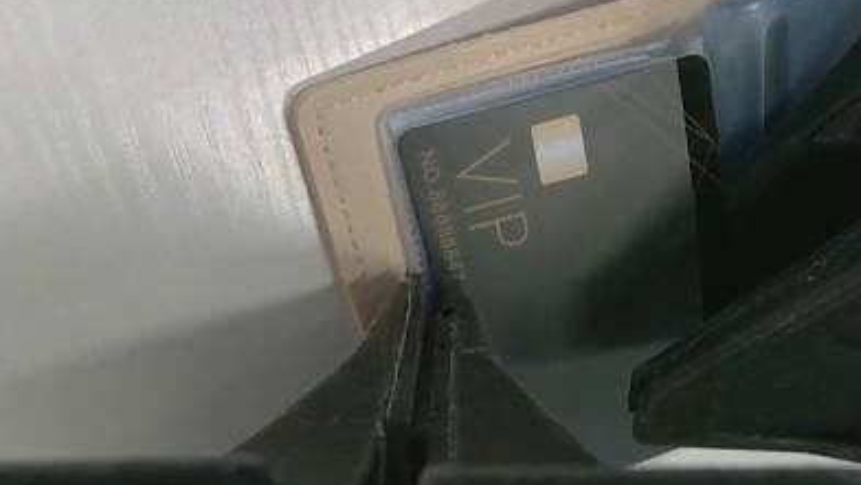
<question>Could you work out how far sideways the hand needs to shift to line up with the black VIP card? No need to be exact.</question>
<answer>That's 2 centimeters to the right.</answer>
